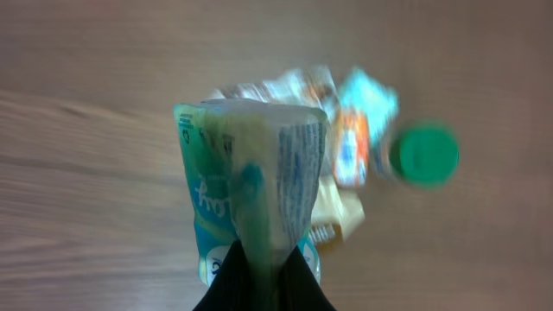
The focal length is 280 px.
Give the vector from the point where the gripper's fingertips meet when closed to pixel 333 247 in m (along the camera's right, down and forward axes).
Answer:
(0.077, 0.085, 0.265)

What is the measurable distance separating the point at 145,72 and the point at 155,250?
0.216m

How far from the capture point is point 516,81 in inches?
14.81

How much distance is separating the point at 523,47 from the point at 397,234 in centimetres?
30.5

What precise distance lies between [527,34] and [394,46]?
0.618ft

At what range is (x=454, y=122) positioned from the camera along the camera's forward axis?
37.0cm

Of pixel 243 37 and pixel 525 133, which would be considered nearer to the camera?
pixel 243 37

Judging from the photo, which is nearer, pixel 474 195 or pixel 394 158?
pixel 394 158

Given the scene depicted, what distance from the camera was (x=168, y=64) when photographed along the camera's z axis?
33.4cm

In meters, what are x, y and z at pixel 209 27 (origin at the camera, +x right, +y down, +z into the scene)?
(-0.078, -0.154, 0.338)

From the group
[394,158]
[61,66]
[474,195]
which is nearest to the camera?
[394,158]

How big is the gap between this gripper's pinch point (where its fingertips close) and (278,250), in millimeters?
23

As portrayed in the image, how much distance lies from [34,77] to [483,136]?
1.853 ft

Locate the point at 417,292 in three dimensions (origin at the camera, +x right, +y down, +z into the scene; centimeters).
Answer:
(19.3, 18.6, 37.3)

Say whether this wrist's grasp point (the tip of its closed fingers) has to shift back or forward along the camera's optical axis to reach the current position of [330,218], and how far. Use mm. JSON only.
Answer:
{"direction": "forward", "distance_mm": 236}

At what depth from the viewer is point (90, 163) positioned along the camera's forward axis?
0.329m

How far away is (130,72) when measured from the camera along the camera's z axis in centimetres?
33.0

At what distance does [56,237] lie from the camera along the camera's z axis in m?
0.328

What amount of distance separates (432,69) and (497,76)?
0.306ft

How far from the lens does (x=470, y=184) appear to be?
1.233 feet

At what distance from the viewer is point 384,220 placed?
0.366 meters

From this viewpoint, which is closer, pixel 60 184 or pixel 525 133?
pixel 60 184

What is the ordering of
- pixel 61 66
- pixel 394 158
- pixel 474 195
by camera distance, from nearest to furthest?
pixel 394 158 → pixel 61 66 → pixel 474 195

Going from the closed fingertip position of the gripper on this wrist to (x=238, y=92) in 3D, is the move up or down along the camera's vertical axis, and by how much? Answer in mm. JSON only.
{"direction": "up", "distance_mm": 110}

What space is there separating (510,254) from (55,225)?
58.9 cm

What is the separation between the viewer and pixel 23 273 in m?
0.326

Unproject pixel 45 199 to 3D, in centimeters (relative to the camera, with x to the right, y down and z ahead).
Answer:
(-26.8, 5.3, 32.5)
